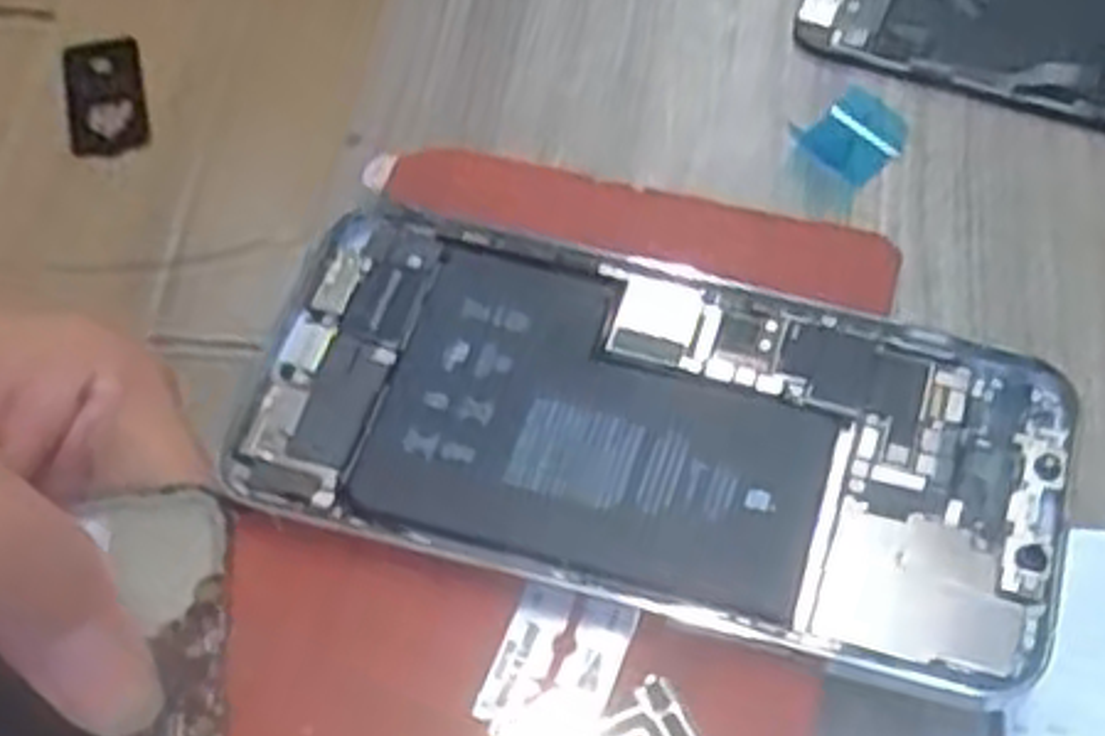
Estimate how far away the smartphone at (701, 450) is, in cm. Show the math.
Opposite edges: (276, 330), (1066, 548)
Physical size across the line of sight ≈ 16.0 cm
Size in pixels = √((1066 - 276)² + (548 - 330)²) = 820 px
Focal length ≈ 1430 px
Depth = focal length × physical size / size in pixels = 1430 × 16.0 / 820 = 27.9 cm
